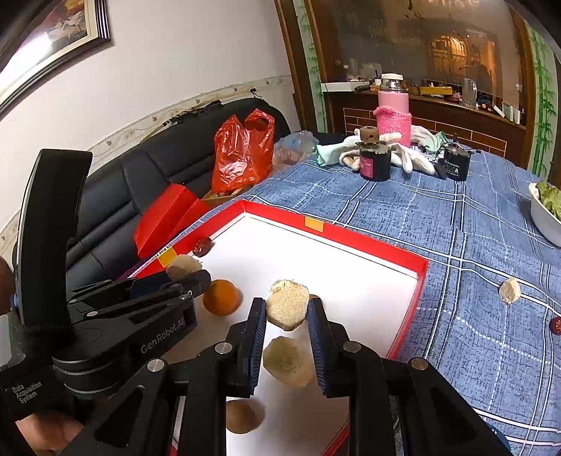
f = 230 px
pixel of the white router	not found
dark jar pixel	column 375, row 160
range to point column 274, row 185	38.7 centimeters
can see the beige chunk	yes
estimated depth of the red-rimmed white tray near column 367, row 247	22.3 centimeters
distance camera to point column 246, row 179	86.1 centimeters
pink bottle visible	yes
